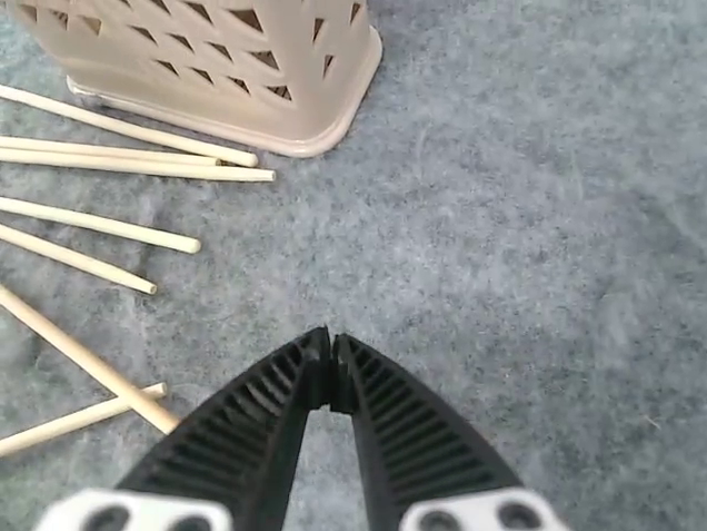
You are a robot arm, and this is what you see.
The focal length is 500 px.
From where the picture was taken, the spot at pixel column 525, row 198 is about 18 cm away.
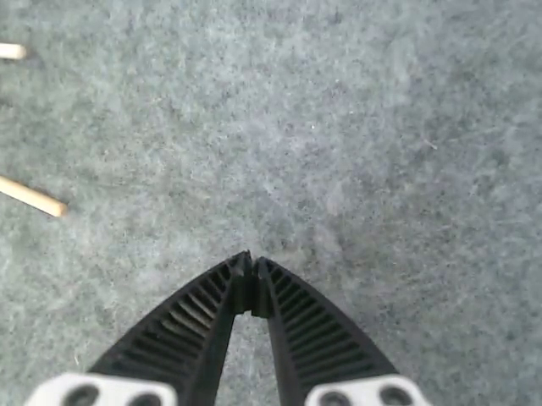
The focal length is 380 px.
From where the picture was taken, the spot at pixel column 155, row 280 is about 14 cm away.
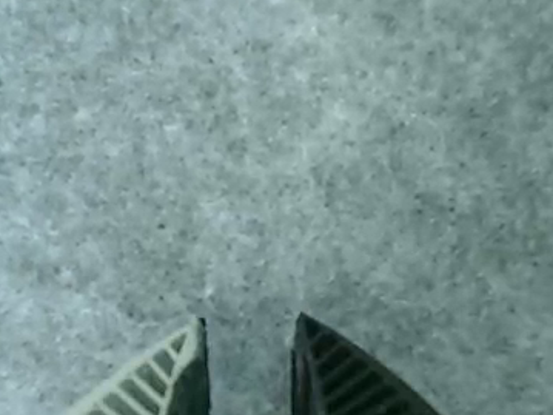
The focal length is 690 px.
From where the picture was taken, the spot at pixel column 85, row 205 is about 12 cm away.
